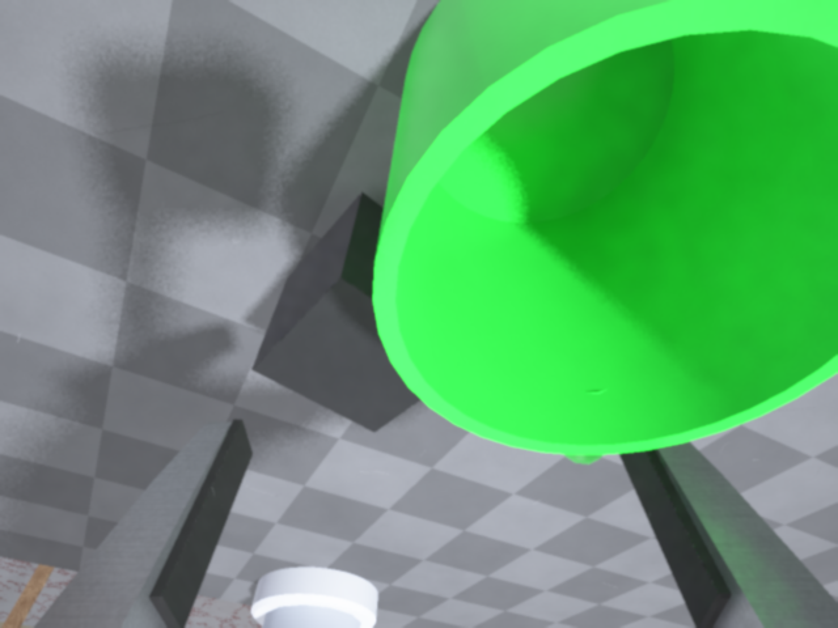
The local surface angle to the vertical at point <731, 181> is 0 degrees.
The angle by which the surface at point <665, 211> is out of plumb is 0 degrees.
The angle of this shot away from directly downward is 41 degrees.
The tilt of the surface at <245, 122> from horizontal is 0 degrees.
